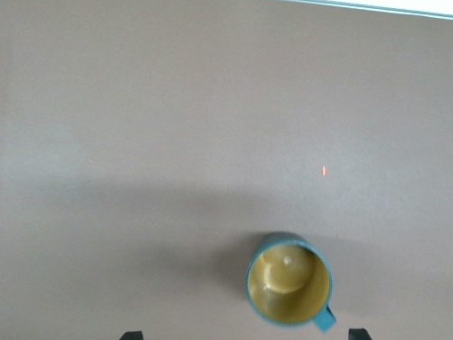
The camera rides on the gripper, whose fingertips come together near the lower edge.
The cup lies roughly 25 centimetres from the fingertips.
